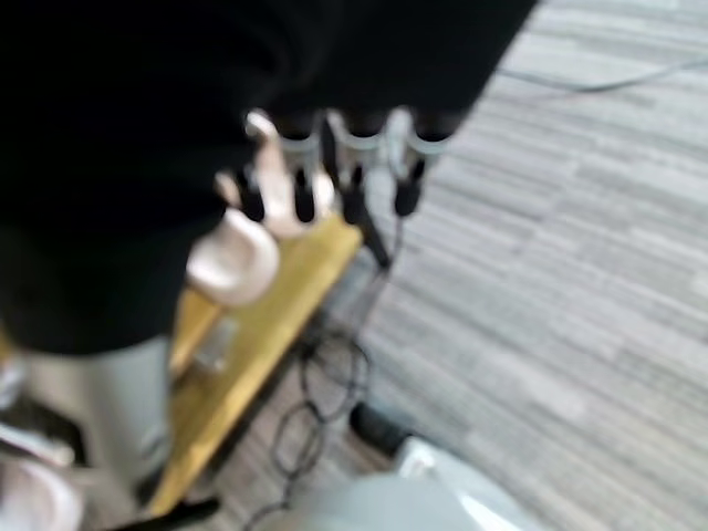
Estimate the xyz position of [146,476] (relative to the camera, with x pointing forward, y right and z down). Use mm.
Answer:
(129, -71, 72)

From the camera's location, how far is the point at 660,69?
64.5cm

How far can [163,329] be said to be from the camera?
0.093 meters

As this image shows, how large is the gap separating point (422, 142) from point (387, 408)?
0.534 meters

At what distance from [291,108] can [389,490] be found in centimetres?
24.1

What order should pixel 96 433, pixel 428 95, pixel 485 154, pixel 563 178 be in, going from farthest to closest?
pixel 485 154 > pixel 563 178 > pixel 96 433 > pixel 428 95

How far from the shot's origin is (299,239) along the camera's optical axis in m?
0.631

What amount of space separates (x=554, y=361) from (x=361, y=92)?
57.6 centimetres

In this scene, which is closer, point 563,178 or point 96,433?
point 96,433

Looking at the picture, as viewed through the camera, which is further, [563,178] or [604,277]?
[563,178]

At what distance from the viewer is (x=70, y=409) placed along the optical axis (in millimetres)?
90

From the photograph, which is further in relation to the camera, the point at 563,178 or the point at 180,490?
the point at 563,178

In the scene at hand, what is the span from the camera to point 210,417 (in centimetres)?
55.9

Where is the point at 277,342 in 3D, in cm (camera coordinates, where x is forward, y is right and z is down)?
(56.9, -10.0, 10.0)

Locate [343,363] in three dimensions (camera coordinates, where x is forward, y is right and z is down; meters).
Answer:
(0.633, 0.010, 0.149)

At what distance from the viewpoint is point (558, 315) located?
55.0 cm

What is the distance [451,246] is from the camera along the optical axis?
649 mm

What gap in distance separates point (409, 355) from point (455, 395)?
0.307ft

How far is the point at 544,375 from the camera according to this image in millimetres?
526

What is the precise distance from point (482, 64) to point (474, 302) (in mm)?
566

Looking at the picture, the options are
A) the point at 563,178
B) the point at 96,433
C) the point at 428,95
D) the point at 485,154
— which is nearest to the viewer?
the point at 428,95

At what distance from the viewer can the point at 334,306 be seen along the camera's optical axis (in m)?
0.679

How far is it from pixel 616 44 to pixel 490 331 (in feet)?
2.121
